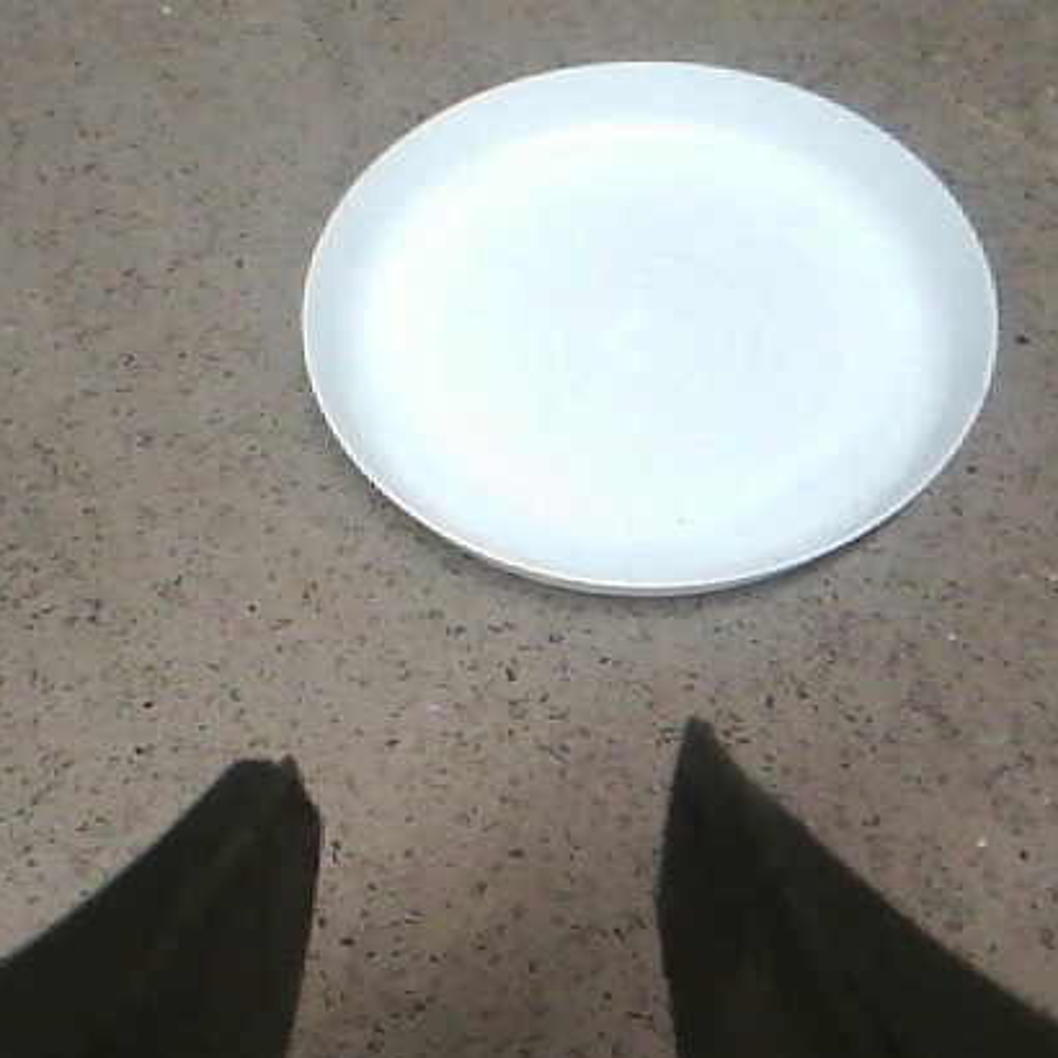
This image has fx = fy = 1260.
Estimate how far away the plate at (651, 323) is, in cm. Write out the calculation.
True size ≈ 18.2 cm
Edge pixels: (303, 327), (994, 327)
Size in pixels = 994 - 303 = 691 px
Distance from the camera = focal length * true size / size in pixels = 1260 * 18.2 / 691 = 33.2 cm
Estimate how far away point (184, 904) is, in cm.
9.0
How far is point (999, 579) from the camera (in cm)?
31.1
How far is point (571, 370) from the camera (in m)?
0.349
